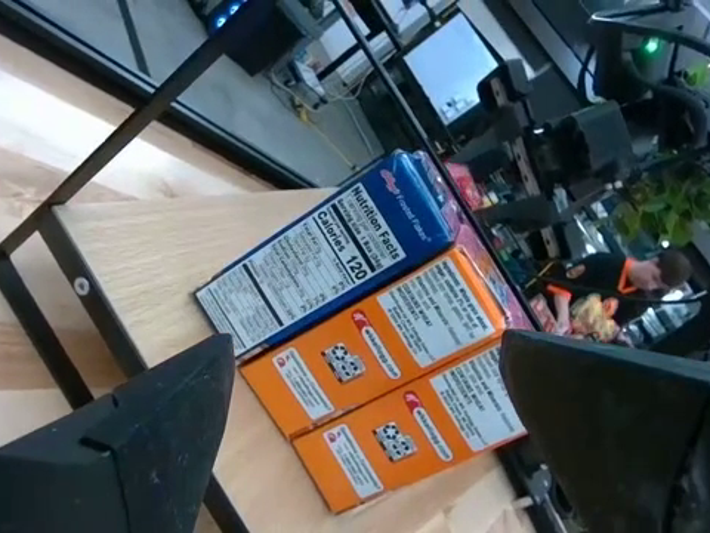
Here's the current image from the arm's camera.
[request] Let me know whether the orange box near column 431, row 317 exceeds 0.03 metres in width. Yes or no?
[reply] Yes.
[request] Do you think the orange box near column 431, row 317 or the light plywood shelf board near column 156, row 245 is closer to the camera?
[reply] The orange box, I think.
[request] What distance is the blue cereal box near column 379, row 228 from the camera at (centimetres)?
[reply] Somewhere near 19.0 centimetres.
